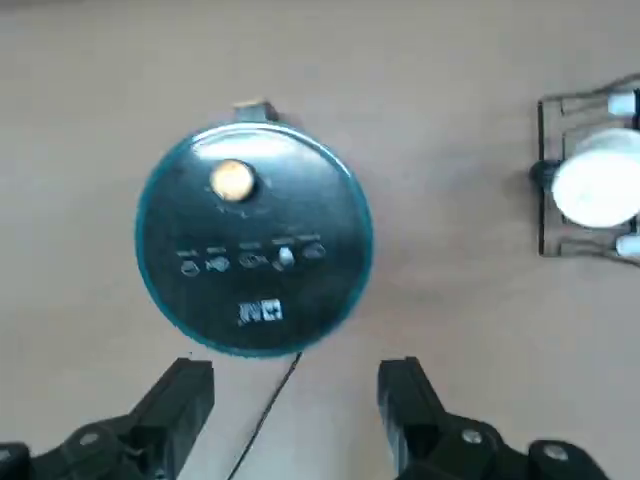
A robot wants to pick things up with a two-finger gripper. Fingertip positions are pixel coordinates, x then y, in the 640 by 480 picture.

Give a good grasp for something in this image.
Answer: [[235, 213], [239, 148]]

